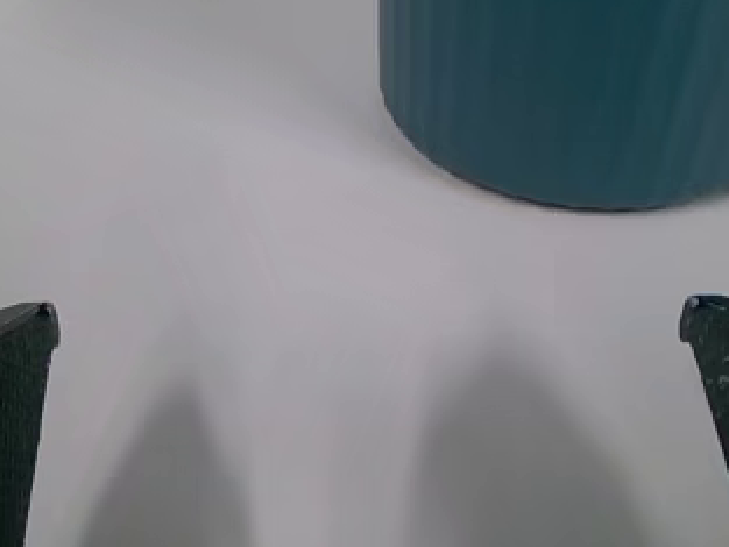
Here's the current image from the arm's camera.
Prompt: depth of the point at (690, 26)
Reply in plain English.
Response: The camera sees the point at (690, 26) at a depth of 133 millimeters.

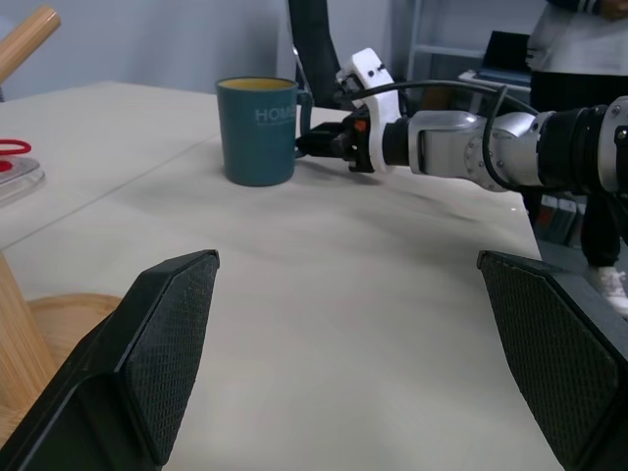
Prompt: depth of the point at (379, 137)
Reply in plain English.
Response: The camera sees the point at (379, 137) at a depth of 392 millimeters.

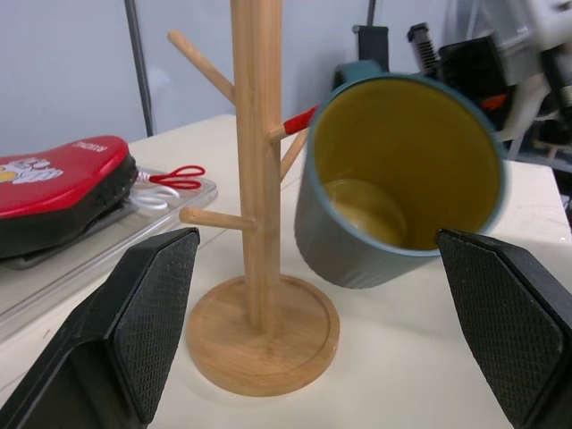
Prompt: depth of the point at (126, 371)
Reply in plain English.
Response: The camera sees the point at (126, 371) at a depth of 60 millimeters.

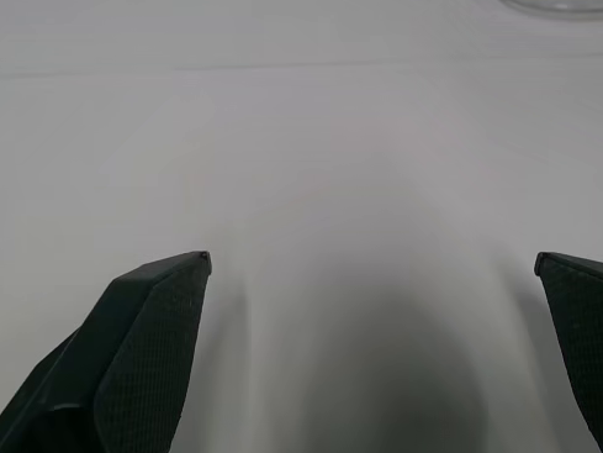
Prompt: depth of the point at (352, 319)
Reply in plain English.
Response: The camera sees the point at (352, 319) at a depth of 126 millimeters.

